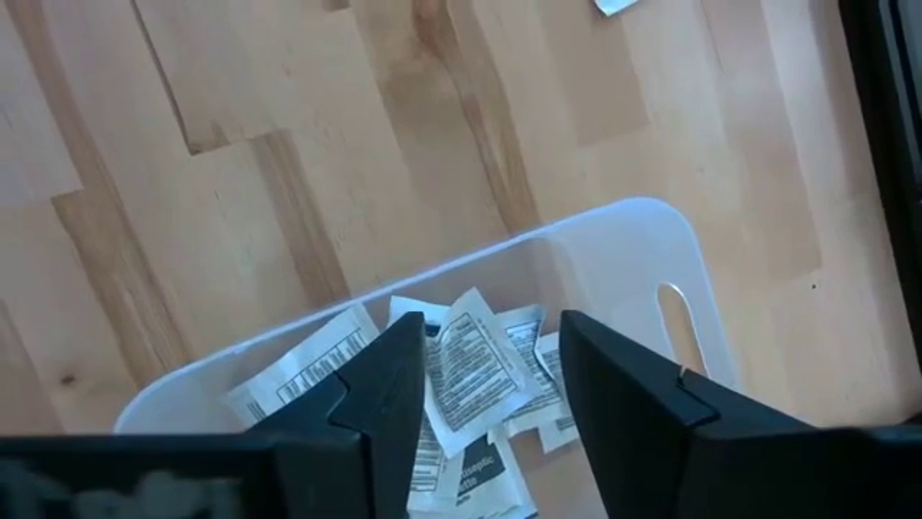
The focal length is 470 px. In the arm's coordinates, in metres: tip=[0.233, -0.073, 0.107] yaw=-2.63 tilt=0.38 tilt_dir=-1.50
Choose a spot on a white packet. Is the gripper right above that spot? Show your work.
White packet: at (340, 339)
Where the gripper would land: (438, 292)
Offset right in the picture ~ -0.044 m
Offset up in the picture ~ -0.019 m
Picture right, in the arm's axes = (cos(yaw), sin(yaw)) = (cos(-2.63), sin(-2.63)) = (-0.872, -0.490)
Picture up, in the arm's axes = (-sin(yaw), cos(yaw)) = (0.490, -0.872)
Move = offset right * picture right + offset up * picture up = -0.044 * (-0.872, -0.490) + (-0.019) * (0.490, -0.872) = (0.029, 0.038) m
Goal = tip + move = (0.233, -0.073) + (0.029, 0.038) = (0.262, -0.035) m
Length of the move = sqrt(0.029**2 + 0.038**2) = 0.048 m
Lined up (within 0.02 m)? 0.048 >= 0.02, so no
